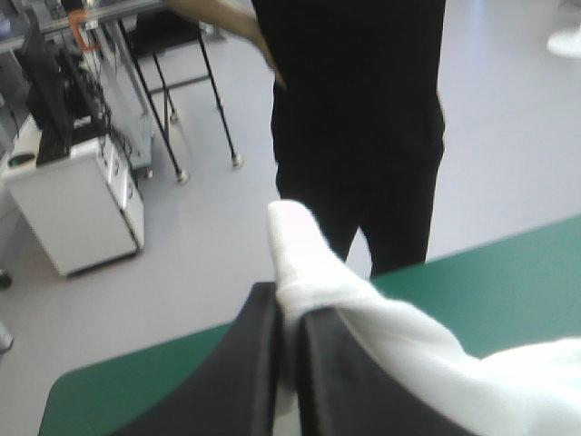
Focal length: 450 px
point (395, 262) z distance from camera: 114 cm.
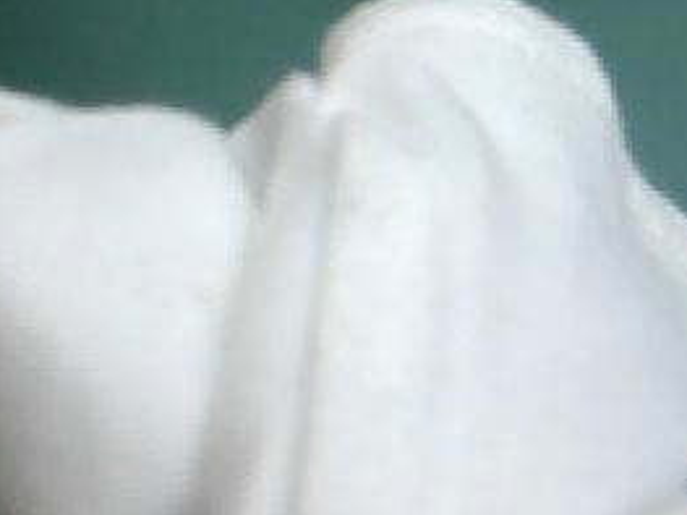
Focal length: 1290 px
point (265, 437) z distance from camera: 8 cm.
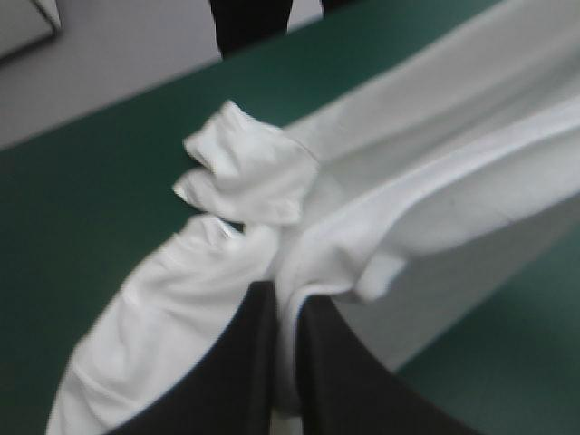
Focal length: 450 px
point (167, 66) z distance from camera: 182 cm.
